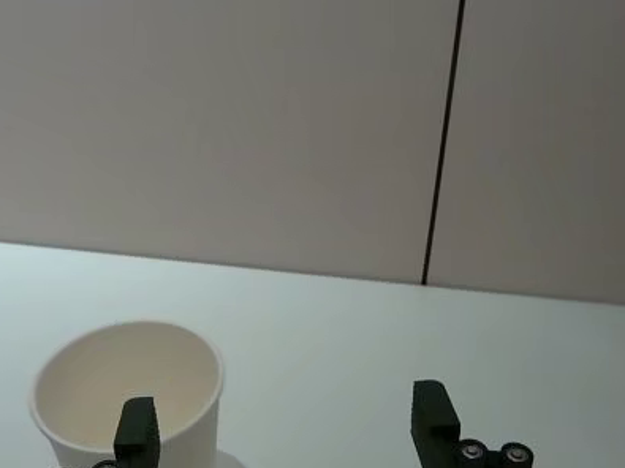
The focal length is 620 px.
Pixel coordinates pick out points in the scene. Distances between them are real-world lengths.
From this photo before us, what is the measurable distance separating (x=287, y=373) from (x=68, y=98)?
0.320 meters

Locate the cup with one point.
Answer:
(67, 438)

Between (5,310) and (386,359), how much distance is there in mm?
313

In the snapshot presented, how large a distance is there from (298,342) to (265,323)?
0.111 ft

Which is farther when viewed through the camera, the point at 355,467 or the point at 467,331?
the point at 467,331

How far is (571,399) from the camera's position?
0.460 metres

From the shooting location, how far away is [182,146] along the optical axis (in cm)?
57.2

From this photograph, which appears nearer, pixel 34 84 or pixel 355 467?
pixel 355 467

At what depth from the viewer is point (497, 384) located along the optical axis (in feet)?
1.535

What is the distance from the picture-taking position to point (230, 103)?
1.794 feet

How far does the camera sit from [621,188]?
55.0 cm

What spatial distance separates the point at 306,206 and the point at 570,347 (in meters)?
0.257

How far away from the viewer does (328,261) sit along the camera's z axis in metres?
0.625

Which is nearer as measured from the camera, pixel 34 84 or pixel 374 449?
pixel 374 449

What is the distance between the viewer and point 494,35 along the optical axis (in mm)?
490

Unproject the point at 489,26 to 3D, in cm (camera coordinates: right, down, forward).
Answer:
(13.7, -16.2, 48.7)

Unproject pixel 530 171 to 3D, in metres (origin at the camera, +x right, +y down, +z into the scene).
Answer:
(0.189, -0.055, 0.550)

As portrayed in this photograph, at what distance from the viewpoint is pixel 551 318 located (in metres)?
0.531
